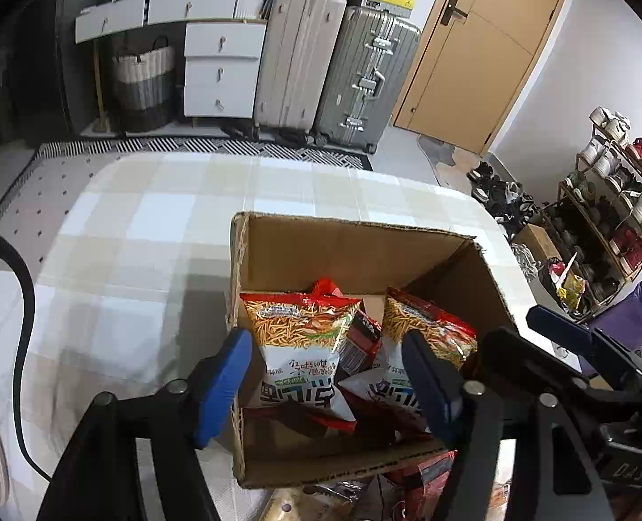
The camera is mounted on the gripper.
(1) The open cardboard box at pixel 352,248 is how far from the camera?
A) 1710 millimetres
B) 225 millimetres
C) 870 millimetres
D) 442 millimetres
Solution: B
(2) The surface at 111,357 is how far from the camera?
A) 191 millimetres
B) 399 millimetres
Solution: A
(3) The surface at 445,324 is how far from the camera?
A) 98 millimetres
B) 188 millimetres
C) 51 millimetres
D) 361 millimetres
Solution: B
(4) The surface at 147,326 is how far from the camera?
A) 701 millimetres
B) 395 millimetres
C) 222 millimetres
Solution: C
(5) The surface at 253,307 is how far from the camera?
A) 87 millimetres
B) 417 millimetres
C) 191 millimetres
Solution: C
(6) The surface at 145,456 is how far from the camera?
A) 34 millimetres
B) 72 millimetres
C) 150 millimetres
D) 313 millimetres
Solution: C
